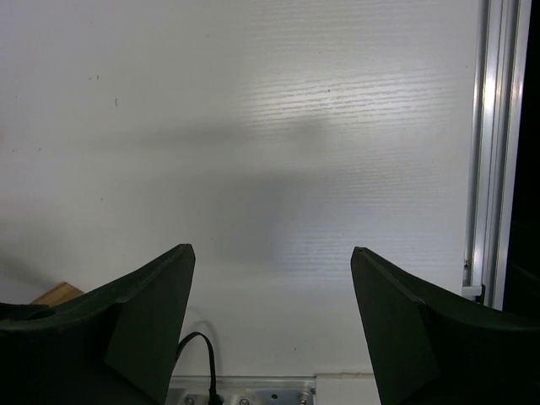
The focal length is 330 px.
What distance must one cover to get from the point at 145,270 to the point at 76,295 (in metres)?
0.292

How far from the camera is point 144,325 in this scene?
95 mm

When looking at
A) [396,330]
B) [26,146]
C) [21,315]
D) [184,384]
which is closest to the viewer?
[396,330]

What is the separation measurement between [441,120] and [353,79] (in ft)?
0.264

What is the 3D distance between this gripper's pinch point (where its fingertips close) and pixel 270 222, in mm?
158

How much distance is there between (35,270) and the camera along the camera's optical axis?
1.125 ft

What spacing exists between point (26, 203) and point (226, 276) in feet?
0.694

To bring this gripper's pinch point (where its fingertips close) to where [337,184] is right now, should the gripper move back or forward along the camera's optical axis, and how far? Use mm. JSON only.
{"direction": "forward", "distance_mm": 144}

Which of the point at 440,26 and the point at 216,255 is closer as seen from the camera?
the point at 440,26

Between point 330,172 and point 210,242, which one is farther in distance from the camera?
point 210,242

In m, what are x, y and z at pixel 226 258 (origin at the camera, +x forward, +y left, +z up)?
(0.319, 0.048, -0.050)

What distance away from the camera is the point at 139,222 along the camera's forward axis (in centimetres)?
31.8

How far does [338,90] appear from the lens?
10.78 inches

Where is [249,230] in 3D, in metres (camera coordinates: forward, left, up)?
(0.310, 0.025, -0.022)

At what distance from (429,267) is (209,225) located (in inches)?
8.13

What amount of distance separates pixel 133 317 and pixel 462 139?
282 millimetres

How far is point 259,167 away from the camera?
295 mm

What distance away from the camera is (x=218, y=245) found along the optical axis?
1.040 ft

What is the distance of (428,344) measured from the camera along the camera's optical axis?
0.246 ft

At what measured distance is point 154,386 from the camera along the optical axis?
10.2 cm

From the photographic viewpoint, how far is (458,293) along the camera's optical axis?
1.001 ft

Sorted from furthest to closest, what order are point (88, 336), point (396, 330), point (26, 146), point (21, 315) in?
1. point (26, 146)
2. point (21, 315)
3. point (396, 330)
4. point (88, 336)

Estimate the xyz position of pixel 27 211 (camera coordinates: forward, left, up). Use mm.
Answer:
(327, 248, -5)

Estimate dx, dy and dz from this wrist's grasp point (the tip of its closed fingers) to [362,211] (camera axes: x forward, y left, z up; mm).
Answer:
(147, -80, 17)

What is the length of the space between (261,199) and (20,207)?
24.2 cm

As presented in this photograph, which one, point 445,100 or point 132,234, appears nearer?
point 445,100

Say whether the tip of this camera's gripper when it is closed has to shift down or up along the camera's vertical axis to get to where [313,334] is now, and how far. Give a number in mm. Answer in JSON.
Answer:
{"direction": "down", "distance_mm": 106}
